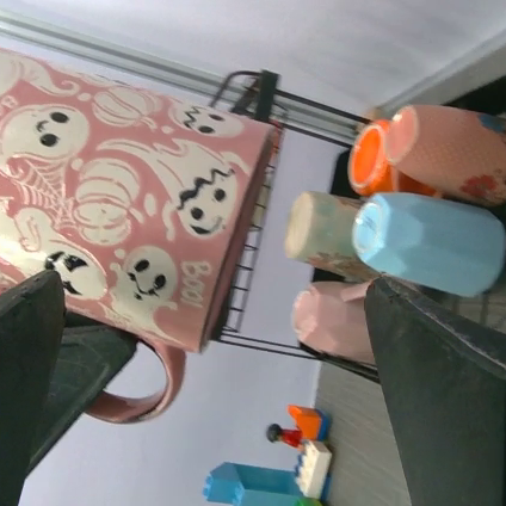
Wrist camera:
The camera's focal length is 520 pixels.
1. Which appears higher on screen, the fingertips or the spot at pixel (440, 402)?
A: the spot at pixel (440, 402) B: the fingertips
B
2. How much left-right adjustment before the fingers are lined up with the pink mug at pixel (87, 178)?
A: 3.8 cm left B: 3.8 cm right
A
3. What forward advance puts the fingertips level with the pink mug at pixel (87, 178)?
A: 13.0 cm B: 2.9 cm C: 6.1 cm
B
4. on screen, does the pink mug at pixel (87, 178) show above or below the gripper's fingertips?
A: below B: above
B
